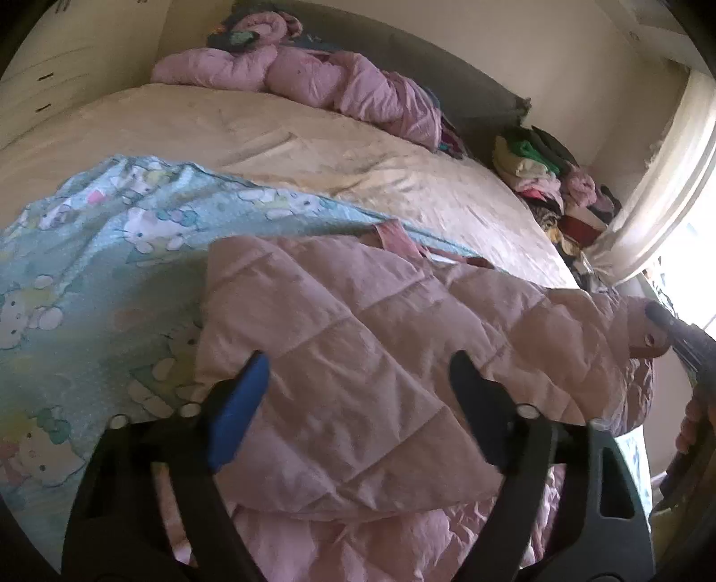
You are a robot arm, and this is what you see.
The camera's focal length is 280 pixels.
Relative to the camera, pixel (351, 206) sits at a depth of 41 cm.
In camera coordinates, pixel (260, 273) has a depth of 18 cm.
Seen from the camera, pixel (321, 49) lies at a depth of 98 cm.
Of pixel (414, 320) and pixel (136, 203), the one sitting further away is pixel (136, 203).
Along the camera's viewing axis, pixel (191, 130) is 47 cm out.
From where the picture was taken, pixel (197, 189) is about 32 cm away.
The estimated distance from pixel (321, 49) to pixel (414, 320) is 144 cm.
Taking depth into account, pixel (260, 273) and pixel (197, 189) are 24 cm apart.
